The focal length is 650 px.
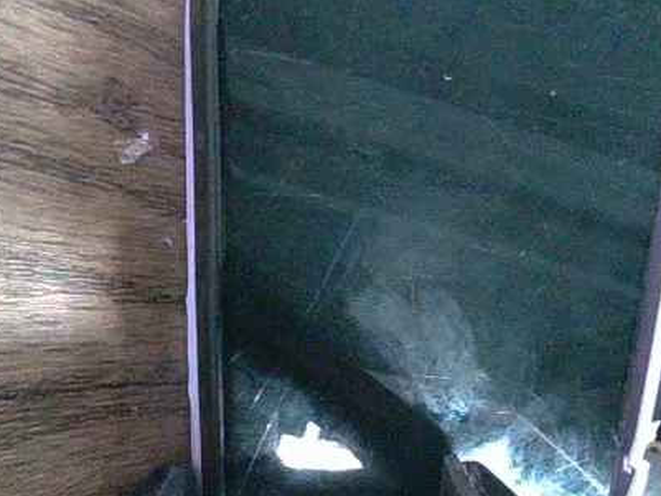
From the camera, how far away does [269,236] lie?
0.282ft

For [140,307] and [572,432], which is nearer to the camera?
[140,307]

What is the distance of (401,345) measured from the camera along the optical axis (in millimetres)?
97

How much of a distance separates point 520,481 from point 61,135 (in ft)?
0.295

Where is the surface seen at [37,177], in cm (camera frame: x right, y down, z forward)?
(-3.3, -0.8, 7.2)

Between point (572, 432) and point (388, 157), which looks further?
point (572, 432)

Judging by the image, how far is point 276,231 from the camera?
0.282 ft

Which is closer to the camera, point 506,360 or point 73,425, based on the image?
point 73,425

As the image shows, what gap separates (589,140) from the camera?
0.100 meters

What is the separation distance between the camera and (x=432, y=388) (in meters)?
0.100

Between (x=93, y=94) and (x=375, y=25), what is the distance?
0.122 feet

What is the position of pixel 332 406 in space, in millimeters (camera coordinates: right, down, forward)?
(0, 23, 94)

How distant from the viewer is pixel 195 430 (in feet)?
0.299

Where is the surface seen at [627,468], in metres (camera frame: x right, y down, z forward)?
(0.054, 0.040, 0.118)

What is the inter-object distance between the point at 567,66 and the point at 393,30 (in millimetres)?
28

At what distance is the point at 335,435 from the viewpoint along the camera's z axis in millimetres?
95

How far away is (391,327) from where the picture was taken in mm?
95

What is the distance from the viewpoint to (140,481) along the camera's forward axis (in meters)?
0.082

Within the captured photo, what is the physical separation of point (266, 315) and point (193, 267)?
0.038ft

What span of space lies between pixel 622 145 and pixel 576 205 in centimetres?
1.2

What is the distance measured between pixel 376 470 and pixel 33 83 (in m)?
0.072
